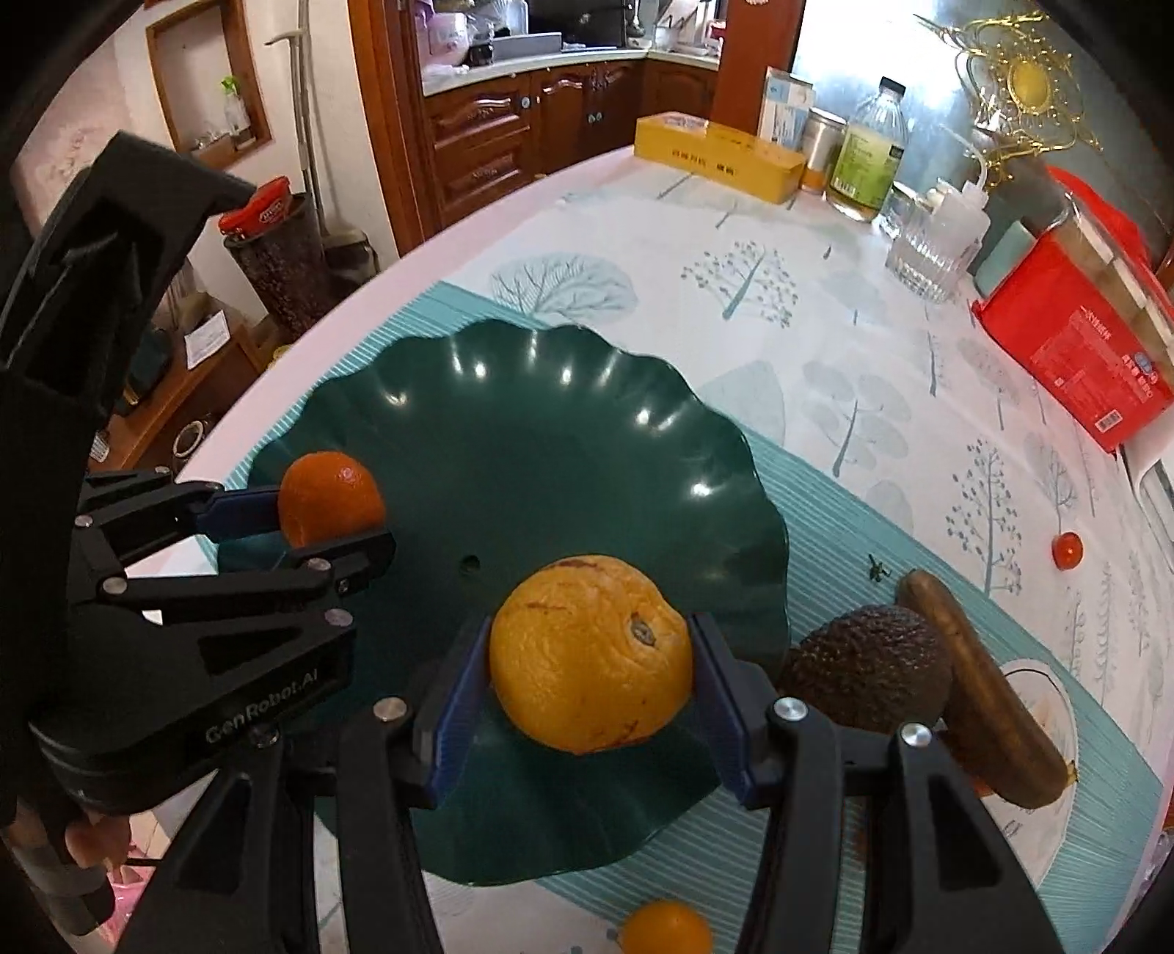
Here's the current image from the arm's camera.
**Does a tool sliding straight from the avocado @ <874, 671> to the larger orange @ <588, 650> move toward the image's left edge?**
yes

**If you trim the photo inward from its right edge, which gets cut off first, the larger orange @ <588, 650> or the avocado?**
the avocado

